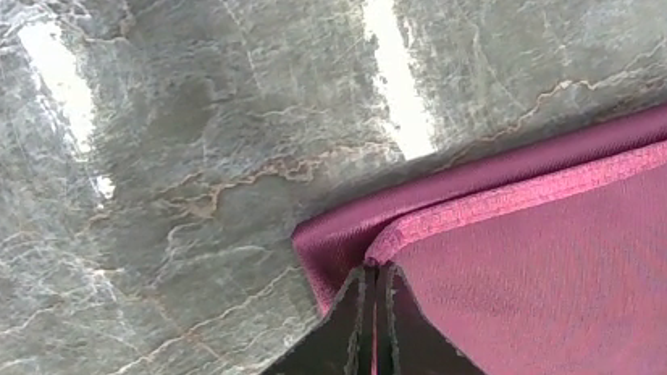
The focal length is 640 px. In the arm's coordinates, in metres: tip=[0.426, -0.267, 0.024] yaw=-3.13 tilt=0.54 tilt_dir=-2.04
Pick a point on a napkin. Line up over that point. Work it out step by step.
Napkin: at (633, 249)
Where the gripper would land: (370, 269)
Offset right in the image ≈ 0.076 m
Offset up in the image ≈ -0.005 m (measured parallel to the ground, though from here the point appears above the landing spot)
Image right, in the arm's axes = (cos(yaw), sin(yaw)) = (cos(-3.13), sin(-3.13)) = (-1.000, -0.012)
Image up, in the arm's axes = (-sin(yaw), cos(yaw)) = (0.012, -1.000)
Move = offset right * image right + offset up * image up = 0.076 * (-1.000, -0.012) + (-0.005) * (0.012, -1.000) = (-0.076, 0.004) m
New position = tip + move = (0.426, -0.267) + (-0.076, 0.004) = (0.350, -0.263) m
Length of the move = sqrt((-0.076)^2 + 0.004^2) = 0.076 m
Already lined up (within 0.02 m)? 0.076 >= 0.02, so no
